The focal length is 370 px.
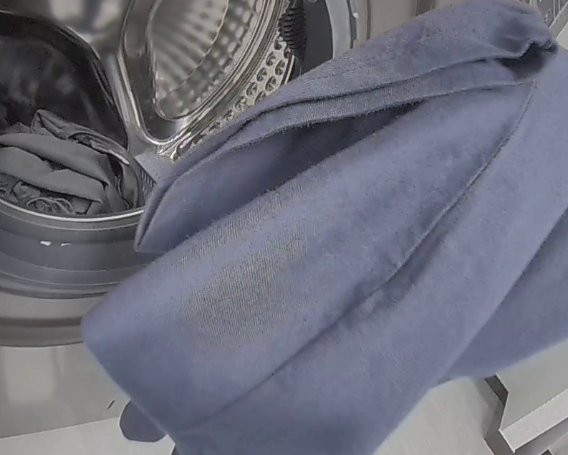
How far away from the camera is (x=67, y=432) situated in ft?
1.496

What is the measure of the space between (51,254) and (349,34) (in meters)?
0.297

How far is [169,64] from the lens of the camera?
1.719 ft

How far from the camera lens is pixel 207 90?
23.21 inches

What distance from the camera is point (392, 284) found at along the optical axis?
121 millimetres

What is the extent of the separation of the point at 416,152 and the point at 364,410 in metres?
0.090

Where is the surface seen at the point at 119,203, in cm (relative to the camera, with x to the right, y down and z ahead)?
(-18.5, -3.2, 41.5)

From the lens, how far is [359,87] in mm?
130

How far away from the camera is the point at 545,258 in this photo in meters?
0.130

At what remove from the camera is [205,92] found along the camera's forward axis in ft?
1.942

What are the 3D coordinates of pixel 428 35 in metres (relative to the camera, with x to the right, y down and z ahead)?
(0.054, -0.078, 0.138)

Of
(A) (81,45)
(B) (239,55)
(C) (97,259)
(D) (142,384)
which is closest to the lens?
(D) (142,384)

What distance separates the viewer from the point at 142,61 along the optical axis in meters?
0.492

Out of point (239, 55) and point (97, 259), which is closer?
point (97, 259)

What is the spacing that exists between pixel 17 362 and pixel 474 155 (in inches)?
16.08

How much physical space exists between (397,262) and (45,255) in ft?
0.968

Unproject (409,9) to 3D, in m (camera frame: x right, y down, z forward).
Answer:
(0.093, -0.178, 0.276)

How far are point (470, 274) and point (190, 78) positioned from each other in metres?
0.546

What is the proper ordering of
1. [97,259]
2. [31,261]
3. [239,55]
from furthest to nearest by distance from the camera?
[239,55] > [97,259] > [31,261]

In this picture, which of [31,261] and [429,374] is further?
[31,261]

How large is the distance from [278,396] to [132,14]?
49.1 cm

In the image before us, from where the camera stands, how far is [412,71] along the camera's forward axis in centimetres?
13.0

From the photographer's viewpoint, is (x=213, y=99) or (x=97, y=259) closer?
(x=97, y=259)
